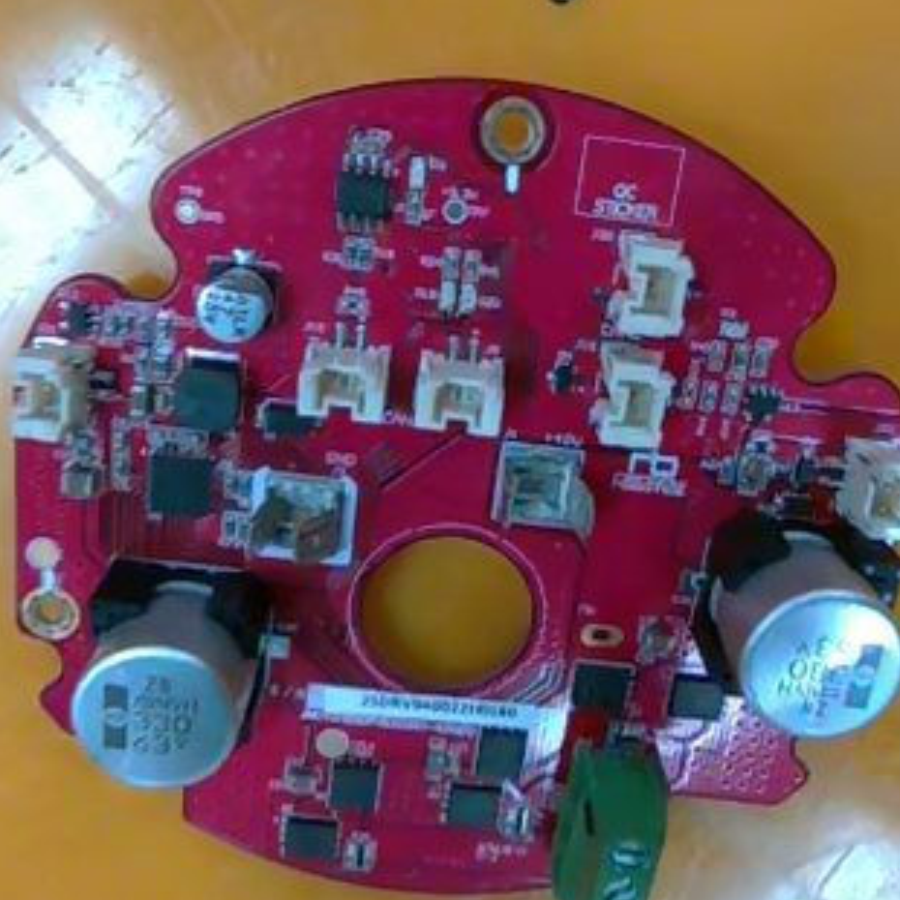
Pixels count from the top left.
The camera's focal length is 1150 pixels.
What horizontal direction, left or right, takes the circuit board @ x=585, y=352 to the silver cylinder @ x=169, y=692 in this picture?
left
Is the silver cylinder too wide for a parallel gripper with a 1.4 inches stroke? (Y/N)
N
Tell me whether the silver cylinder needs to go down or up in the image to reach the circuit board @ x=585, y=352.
up
